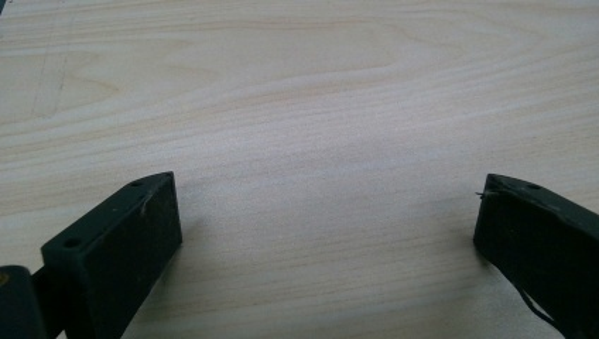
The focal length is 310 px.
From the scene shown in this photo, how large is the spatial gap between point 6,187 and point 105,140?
0.037 m

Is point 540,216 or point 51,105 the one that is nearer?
point 540,216

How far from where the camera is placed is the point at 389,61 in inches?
5.36

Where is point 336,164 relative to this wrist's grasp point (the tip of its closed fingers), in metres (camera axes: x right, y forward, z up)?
(0.004, 0.001, 0.009)

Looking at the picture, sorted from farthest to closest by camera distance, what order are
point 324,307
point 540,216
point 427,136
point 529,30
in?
1. point 529,30
2. point 427,136
3. point 324,307
4. point 540,216

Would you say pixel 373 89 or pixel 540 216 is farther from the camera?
pixel 373 89

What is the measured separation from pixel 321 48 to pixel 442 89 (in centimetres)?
5.6

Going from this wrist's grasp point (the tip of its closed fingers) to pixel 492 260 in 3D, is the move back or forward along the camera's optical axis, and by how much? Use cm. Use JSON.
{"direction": "back", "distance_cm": 2.3}

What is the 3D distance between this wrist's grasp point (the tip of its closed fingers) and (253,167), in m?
0.028

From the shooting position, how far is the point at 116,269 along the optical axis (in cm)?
6.3

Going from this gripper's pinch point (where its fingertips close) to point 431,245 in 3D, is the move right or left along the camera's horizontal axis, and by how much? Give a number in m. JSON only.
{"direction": "right", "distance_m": 0.035}

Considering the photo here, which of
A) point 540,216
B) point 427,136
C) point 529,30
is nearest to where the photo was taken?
point 540,216

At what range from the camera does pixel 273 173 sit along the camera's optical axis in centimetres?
11.4

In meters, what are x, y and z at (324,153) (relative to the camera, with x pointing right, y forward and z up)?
(0.009, 0.117, 0.006)

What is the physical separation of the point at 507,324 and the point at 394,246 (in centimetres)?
3.9

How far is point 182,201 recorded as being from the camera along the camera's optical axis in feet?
0.361

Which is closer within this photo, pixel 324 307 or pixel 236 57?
pixel 324 307

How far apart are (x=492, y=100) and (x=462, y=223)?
0.186 feet

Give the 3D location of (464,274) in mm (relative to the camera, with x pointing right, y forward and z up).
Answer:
(53, 99, -34)

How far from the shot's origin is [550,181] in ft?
0.364

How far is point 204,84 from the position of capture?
13.2 cm

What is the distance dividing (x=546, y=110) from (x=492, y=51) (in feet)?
0.116

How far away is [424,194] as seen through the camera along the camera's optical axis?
11.0 cm

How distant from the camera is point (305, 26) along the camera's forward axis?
146 millimetres

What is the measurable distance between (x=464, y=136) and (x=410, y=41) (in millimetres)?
53

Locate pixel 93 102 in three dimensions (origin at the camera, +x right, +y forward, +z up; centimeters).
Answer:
(-8.7, 12.8, 2.8)

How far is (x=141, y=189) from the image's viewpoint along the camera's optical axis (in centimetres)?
7.7
